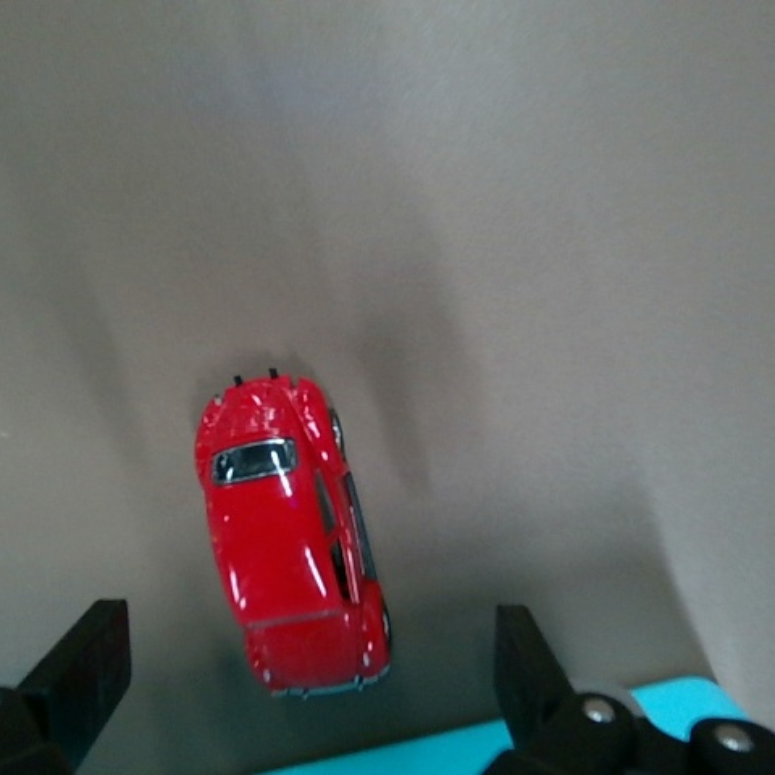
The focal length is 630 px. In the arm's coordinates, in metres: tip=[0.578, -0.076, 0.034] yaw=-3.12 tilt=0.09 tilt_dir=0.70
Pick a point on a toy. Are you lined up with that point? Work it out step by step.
Toy: at (291, 533)
Spot straight below the gripper: (323, 591)
Error right in the picture ≈ -0.009 m
Error up in the picture ≈ 0.017 m
Picture right, in the arm's axes = (cos(yaw), sin(yaw)) = (cos(-3.12), sin(-3.12)) = (-1.000, -0.022)
Picture up, in the arm's axes = (-sin(yaw), cos(yaw)) = (0.022, -1.000)
Move = error right × picture right + error up × picture up = -0.009 × (-1.000, -0.022) + 0.017 × (0.022, -1.000) = (0.009, -0.017) m
New position = tip + move = (0.578, -0.076) + (0.009, -0.017) = (0.587, -0.093) m
Distance to move = √(0.009² + (-0.017)²) = 0.019 m
Lined up (within 0.02 m)? 0.019 < 0.02, so yes
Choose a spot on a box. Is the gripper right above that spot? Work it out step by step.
Box: at (685, 701)
Spot straight below the gripper: (323, 591)
Error right in the picture ≈ 0.111 m
Error up in the picture ≈ -0.042 m
Picture right, in the arm's axes = (cos(yaw), sin(yaw)) = (cos(-3.12), sin(-3.12)) = (-1.000, -0.022)
Picture up, in the arm's axes = (-sin(yaw), cos(yaw)) = (0.022, -1.000)
Move = error right × picture right + error up × picture up = 0.111 × (-1.000, -0.022) + (-0.042) × (0.022, -1.000) = (-0.112, 0.040) m
New position = tip + move = (0.578, -0.076) + (-0.112, 0.040) = (0.466, -0.036) m
Distance to move = √((-0.112)² + 0.040²) = 0.119 m
Lined up (within 0.02 m)? 0.119 ≥ 0.02, so no
